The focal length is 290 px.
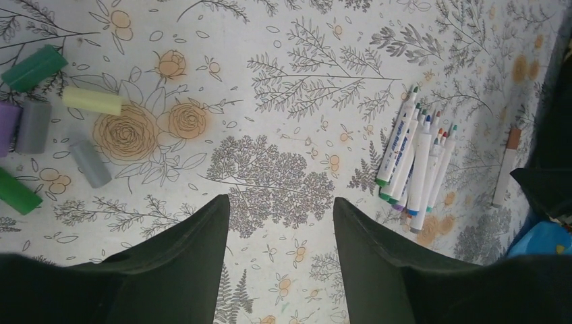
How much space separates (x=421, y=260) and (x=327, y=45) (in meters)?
0.223

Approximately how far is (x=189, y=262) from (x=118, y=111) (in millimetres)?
144

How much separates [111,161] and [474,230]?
48.7 cm

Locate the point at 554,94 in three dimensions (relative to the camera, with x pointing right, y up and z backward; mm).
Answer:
(428, 114, -461)

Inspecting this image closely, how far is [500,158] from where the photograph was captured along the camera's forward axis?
0.432 meters

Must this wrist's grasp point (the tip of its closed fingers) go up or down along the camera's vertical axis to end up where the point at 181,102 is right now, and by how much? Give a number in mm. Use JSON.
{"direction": "up", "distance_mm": 64}

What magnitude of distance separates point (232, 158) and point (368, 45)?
167 millimetres

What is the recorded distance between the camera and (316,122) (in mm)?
265

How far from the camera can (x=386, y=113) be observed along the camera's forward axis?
11.93 inches

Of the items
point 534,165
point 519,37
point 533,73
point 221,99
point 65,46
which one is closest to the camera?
point 65,46

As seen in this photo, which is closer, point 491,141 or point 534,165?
point 491,141

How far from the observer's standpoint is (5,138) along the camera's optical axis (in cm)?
16.1

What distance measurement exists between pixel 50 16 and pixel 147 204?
12.8 cm

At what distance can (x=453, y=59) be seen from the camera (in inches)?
13.18

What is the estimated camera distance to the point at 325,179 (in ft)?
0.932

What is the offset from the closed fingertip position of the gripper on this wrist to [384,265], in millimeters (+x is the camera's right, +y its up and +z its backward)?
(27, -6, 77)

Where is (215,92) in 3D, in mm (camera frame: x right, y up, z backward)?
(-54, 55, -217)

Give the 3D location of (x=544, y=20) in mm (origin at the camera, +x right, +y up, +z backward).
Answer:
(365, 205, -409)

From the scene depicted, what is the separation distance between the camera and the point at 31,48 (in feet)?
0.537

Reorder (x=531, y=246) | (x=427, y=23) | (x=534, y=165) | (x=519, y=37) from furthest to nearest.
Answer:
(x=531, y=246) > (x=534, y=165) > (x=519, y=37) > (x=427, y=23)

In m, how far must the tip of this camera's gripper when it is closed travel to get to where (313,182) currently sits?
0.131

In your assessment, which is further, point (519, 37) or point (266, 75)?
point (519, 37)

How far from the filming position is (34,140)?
6.53 inches

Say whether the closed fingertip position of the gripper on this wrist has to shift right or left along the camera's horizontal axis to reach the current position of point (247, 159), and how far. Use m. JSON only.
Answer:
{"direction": "left", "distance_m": 0.031}

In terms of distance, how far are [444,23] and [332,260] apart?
28.6 centimetres

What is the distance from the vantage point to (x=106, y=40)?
0.179 m

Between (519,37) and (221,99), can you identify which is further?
(519,37)
